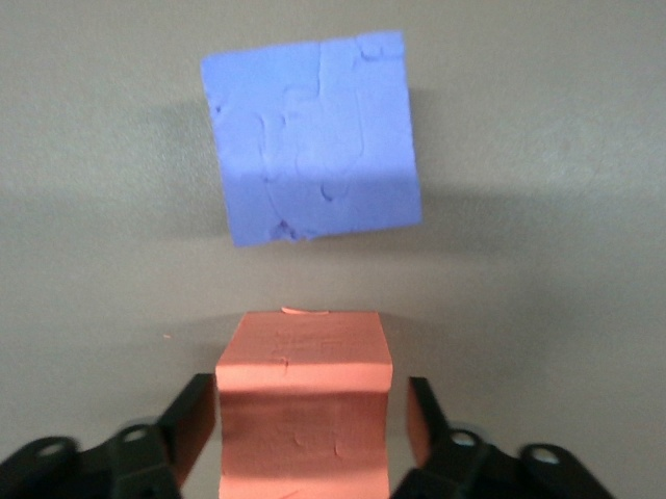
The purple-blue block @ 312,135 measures 60 mm across.
